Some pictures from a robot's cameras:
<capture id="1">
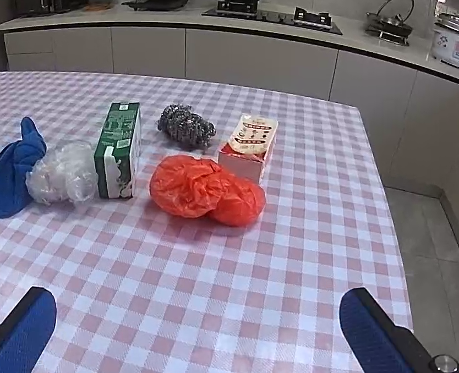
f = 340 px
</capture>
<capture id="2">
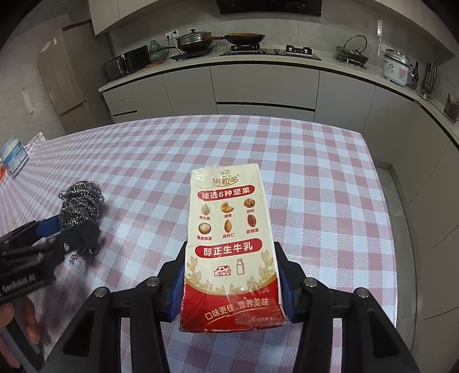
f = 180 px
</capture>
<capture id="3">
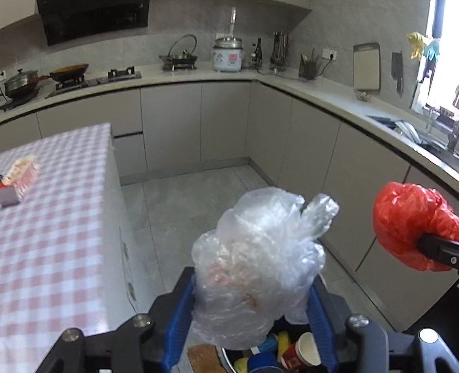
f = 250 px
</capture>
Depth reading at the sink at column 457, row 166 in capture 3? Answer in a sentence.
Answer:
Looking through the camera, the sink at column 457, row 166 in capture 3 is about 81.9 cm away.
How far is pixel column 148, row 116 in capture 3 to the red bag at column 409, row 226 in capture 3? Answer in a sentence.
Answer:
The distance of pixel column 148, row 116 in capture 3 from the red bag at column 409, row 226 in capture 3 is about 174.2 cm.
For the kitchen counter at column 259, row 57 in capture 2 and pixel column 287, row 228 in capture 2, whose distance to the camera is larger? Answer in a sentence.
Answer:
Of the kitchen counter at column 259, row 57 in capture 2 and pixel column 287, row 228 in capture 2, the one farther from the camera is the kitchen counter at column 259, row 57 in capture 2.
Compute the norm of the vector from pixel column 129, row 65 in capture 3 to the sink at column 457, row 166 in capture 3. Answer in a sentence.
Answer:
The direct distance between pixel column 129, row 65 in capture 3 and the sink at column 457, row 166 in capture 3 works out to 241.6 cm.
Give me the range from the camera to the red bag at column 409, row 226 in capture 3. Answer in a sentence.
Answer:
The range from the camera to the red bag at column 409, row 226 in capture 3 is 14.0 cm.
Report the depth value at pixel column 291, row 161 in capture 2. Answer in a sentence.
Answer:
The estimated depth of pixel column 291, row 161 in capture 2 from the camera is 17.9 cm.
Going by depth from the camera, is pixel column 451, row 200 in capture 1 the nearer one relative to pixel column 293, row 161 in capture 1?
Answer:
no
